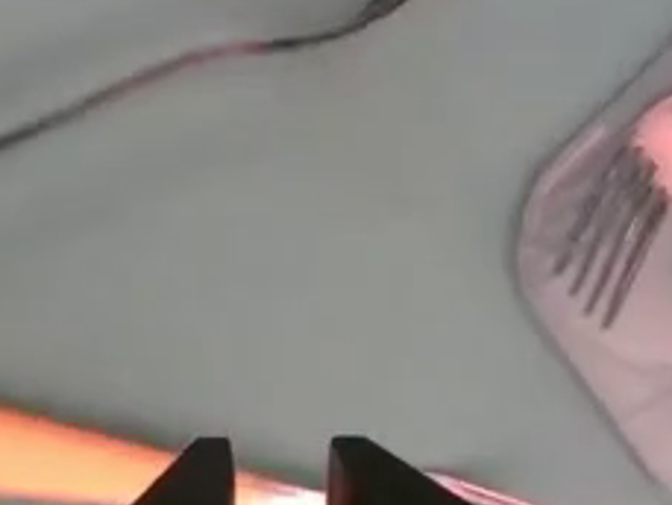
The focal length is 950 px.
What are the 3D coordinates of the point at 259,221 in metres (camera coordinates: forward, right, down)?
(0.217, -0.018, -0.007)

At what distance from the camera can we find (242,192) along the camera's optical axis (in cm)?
21.3

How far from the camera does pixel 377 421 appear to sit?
0.241 meters

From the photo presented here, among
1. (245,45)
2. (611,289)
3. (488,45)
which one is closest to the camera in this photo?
(245,45)

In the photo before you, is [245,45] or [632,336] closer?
[245,45]

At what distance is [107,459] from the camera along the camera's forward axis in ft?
0.679

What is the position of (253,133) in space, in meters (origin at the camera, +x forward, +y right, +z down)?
(0.211, -0.019, -0.026)

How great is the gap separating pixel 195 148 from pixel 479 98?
0.229ft

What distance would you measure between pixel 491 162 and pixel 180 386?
92mm

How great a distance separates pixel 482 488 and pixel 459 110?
10.0 cm

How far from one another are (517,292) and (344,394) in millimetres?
51

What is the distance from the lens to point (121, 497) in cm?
21.0

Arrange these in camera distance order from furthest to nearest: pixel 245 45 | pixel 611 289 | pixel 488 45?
1. pixel 611 289
2. pixel 488 45
3. pixel 245 45

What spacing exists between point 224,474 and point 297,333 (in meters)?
0.135

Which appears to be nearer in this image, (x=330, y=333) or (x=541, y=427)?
(x=330, y=333)

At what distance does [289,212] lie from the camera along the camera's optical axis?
21.9 centimetres

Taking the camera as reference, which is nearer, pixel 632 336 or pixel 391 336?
pixel 391 336

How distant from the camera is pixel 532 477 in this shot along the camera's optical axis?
10.40 inches

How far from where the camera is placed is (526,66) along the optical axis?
0.772 ft

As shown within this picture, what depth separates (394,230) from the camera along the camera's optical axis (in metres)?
0.231

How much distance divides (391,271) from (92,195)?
0.075m

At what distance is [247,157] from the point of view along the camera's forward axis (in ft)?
0.696

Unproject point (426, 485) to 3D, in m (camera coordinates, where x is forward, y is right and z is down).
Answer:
(0.092, 0.008, 0.022)
